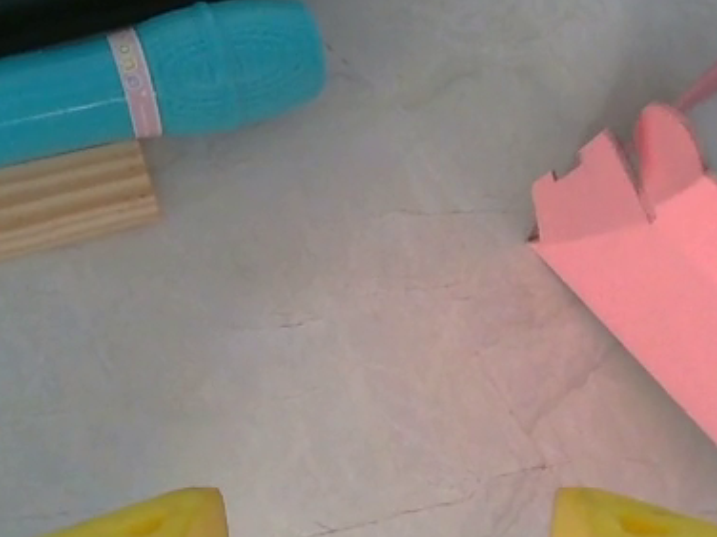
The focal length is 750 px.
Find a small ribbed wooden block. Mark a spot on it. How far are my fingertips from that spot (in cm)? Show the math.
Where the fingertips would meet: pixel (390, 529), depth ≈ 9.3 cm
Small ribbed wooden block: pixel (48, 204), depth ≈ 25.0 cm
Ahead = object depth - fingertip depth = 25.0 - 9.3 = 15.7 cm
Right of the fingertips ≈ -11.3 cm
Down from the fingertips ≈ -4.9 cm
Total distance = sqrt(ahead^2 + right^2 + down^2) = sqrt(15.7^2 + (-11.3)^2 + (-4.9)^2) = 20.0 cm
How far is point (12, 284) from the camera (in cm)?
25.7
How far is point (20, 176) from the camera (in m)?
0.248
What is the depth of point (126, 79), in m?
0.240
